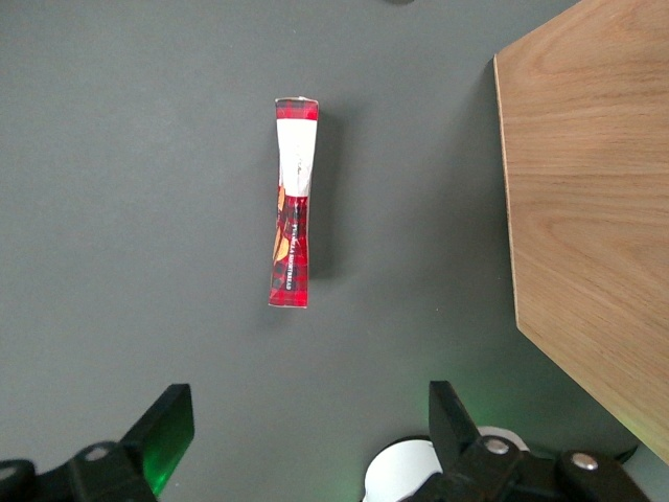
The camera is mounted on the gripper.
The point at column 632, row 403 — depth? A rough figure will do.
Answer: Around 33 cm.
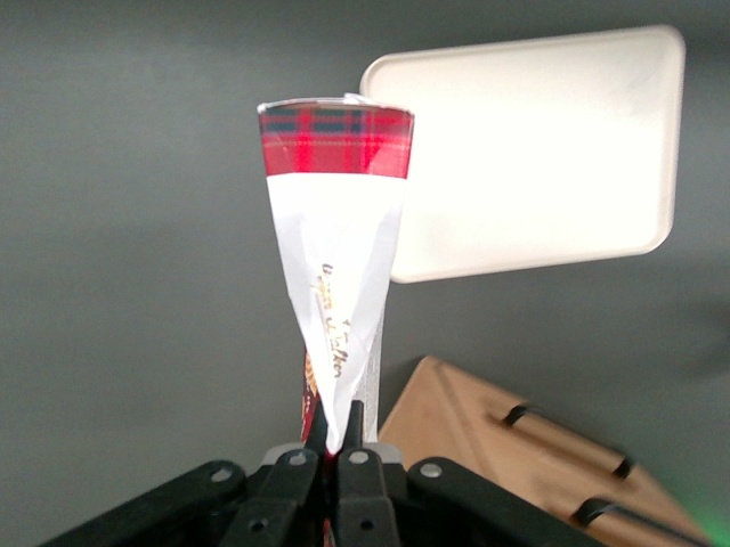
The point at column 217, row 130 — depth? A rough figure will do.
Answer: Around 52 cm.
